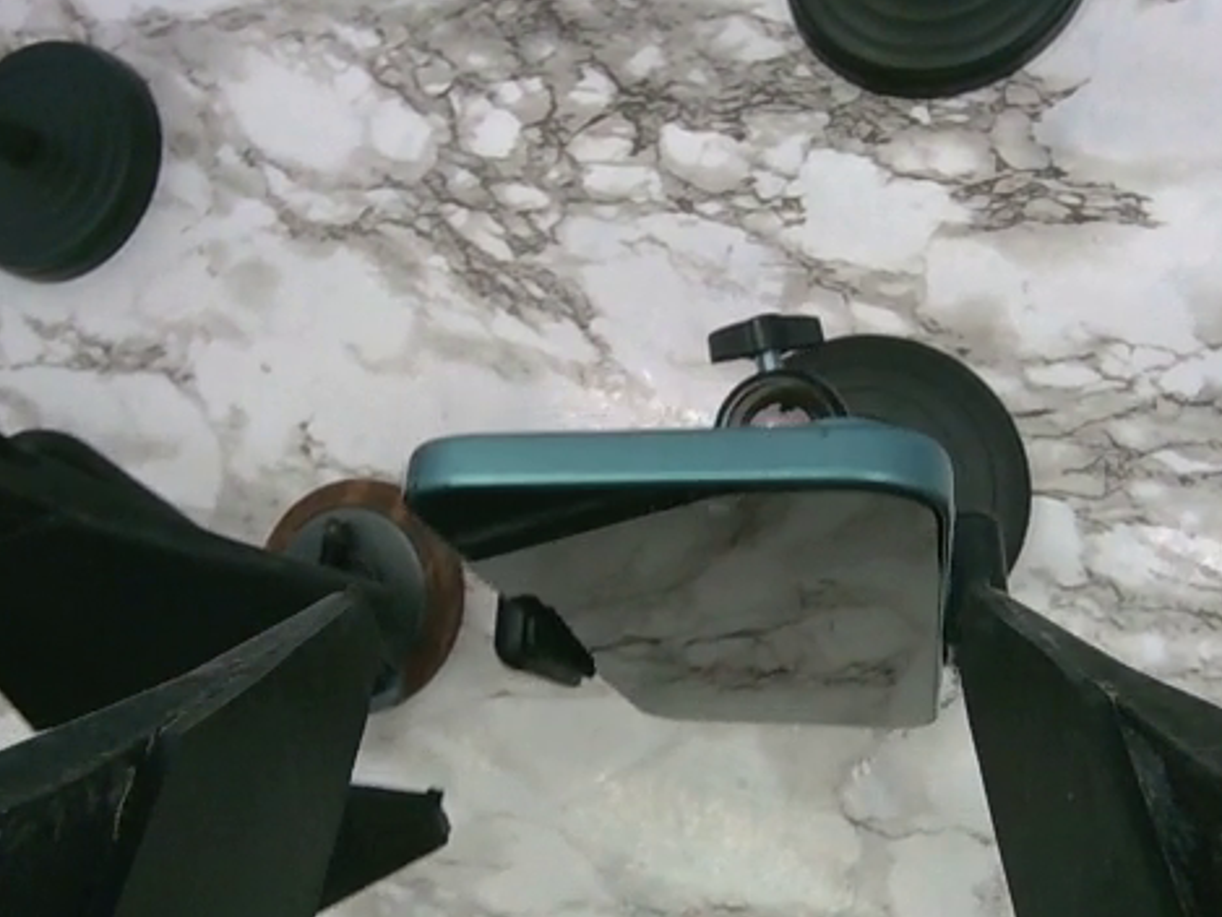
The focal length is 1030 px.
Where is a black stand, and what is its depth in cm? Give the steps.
Location: (53, 155)
Edges: (8, 55), (25, 276)
Size in the image = sqrt((25 - 8)**2 + (276 - 55)**2) = 222 px
Real size ~ 10.6 cm
Distance from the camera = focal length * real size / size in the image = 1030 * 10.6 / 222 = 49.2 cm
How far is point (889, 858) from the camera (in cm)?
35.4
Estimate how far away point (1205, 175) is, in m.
0.35
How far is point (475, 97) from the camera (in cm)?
42.4
